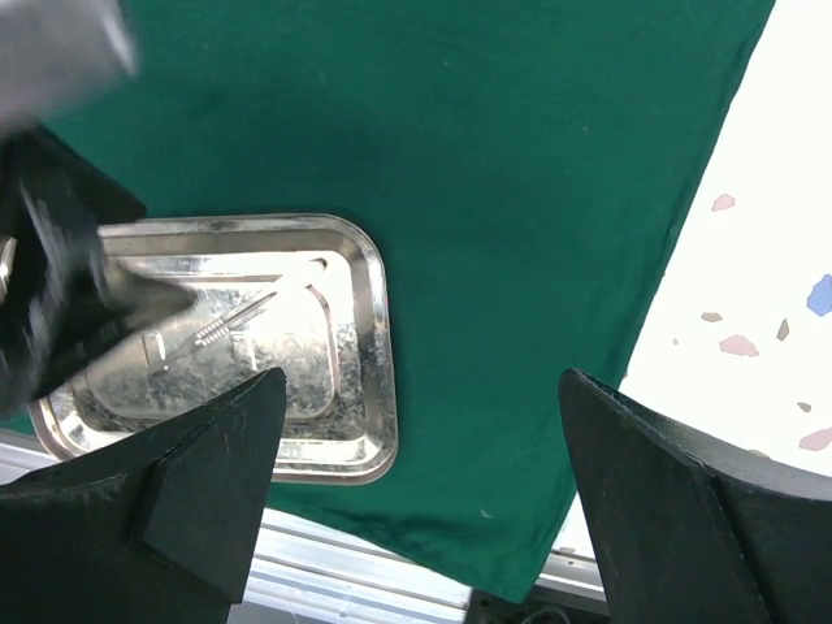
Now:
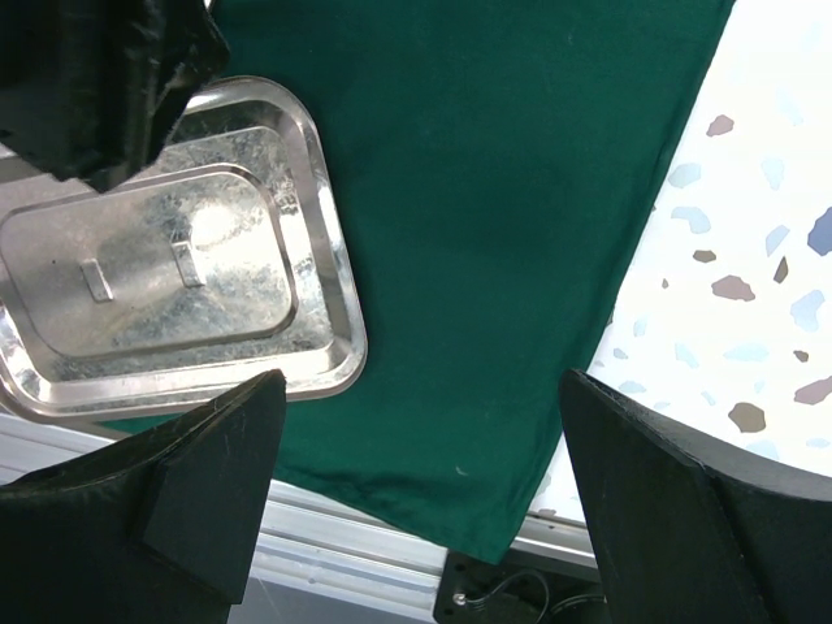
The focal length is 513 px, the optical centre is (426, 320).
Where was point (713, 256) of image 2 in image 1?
[719, 317]
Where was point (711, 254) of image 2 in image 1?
[718, 315]
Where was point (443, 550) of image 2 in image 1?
[470, 588]
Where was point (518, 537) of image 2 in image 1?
[541, 575]
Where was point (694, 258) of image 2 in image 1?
[702, 318]
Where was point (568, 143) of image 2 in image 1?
[584, 219]
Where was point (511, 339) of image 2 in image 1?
[533, 393]
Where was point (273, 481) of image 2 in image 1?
[308, 522]
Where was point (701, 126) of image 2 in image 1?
[706, 203]
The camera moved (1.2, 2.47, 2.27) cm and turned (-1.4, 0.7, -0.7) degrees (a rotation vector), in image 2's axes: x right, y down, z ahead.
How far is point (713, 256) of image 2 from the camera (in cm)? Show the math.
In image 1: (719, 317)
Lens distortion: small
Corrected for the turn = (719, 317) rotated by (1.4, -0.7, 0.7) degrees = (711, 308)
Disparity in y = 308 − 256 = 52 px
Pixels from centre = 308 − 320 = -12 px
Depth = (focal length × move down − pixels from centre × move ahead) / disparity = (513 × 2.47 − (-12) × 2.27) / 52 = (1267.11 − (-27.24)) / 52 = 1294.35 / 52 = 24.9 cm
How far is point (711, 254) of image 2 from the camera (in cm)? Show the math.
In image 1: (718, 315)
Lens distortion: small
Corrected for the turn = (718, 315) rotated by (1.4, -0.7, 0.7) degrees = (710, 306)
Disparity in y = 306 − 254 = 52 px
Pixels from centre = 306 − 320 = -14 px
Depth = (focal length × move down − pixels from centre × move ahead) / disparity = (513 × 2.47 − (-14) × 2.27) / 52 = (1267.11 − (-31.78)) / 52 = 1298.89 / 52 = 25.0 cm
